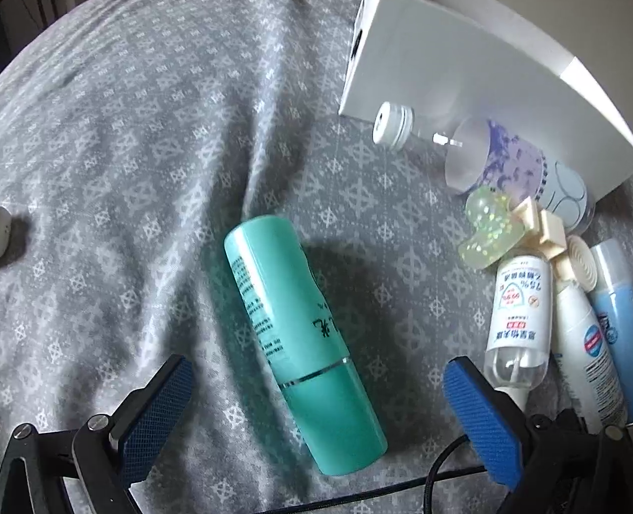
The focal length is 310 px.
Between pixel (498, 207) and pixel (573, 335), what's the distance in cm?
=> 11.5 cm
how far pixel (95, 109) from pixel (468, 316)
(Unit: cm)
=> 34.3 cm
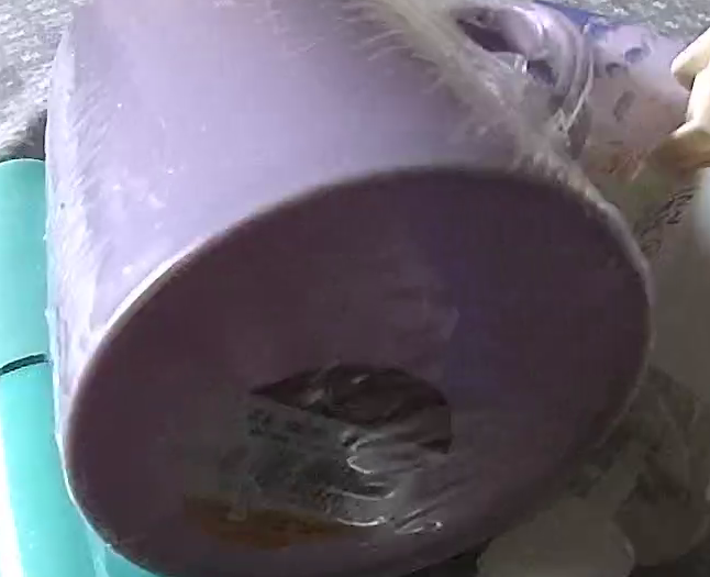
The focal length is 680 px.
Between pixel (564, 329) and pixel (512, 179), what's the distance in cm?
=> 2.1 cm
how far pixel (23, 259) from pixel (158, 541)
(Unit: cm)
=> 7.9 cm
